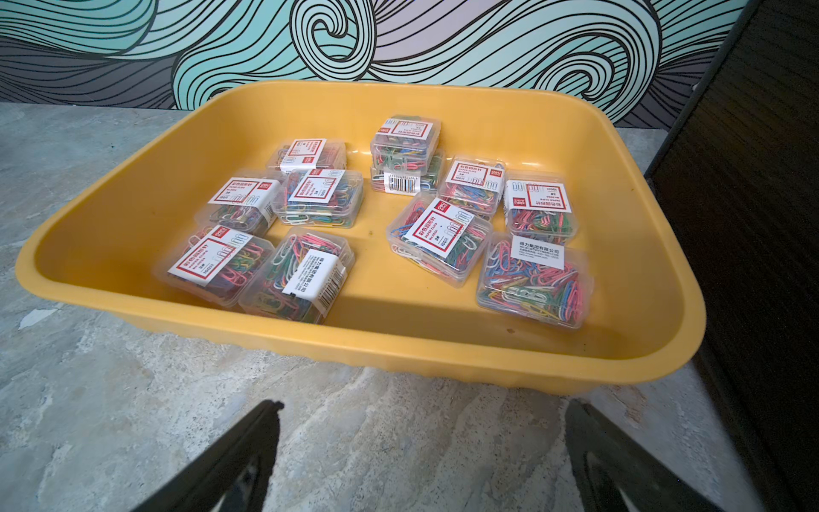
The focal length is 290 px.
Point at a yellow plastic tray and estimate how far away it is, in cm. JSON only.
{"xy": [402, 322], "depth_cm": 20.5}
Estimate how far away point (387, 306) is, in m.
0.213
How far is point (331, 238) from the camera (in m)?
0.223
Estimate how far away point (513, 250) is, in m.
0.219
